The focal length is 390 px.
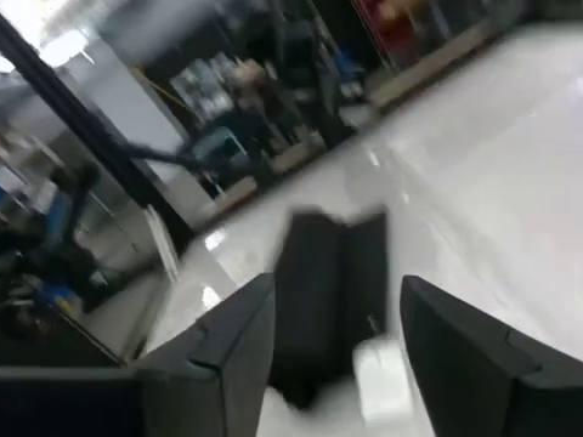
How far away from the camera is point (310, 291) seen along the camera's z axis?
358 millimetres

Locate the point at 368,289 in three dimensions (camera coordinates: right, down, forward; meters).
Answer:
(0.072, 0.066, 0.360)

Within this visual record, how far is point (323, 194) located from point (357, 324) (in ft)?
0.993

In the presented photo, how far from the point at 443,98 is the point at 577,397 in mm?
651

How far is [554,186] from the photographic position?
322mm

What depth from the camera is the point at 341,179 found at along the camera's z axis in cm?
61.5

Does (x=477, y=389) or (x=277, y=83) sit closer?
(x=477, y=389)

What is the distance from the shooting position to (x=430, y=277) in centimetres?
32.7

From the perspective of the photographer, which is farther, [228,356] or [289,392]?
[289,392]

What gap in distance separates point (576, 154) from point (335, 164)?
0.394 metres

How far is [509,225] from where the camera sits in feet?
1.049

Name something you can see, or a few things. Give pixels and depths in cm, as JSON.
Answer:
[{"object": "white tag", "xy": [379, 363], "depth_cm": 28.8}]

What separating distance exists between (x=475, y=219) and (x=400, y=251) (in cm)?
7.5

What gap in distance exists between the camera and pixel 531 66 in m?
0.521

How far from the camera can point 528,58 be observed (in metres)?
0.543

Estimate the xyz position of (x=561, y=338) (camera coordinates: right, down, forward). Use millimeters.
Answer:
(161, 71, 226)

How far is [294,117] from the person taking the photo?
1.822 ft
